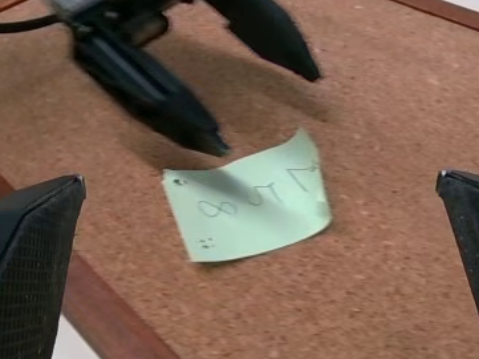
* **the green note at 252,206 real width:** 6.7 centimeters
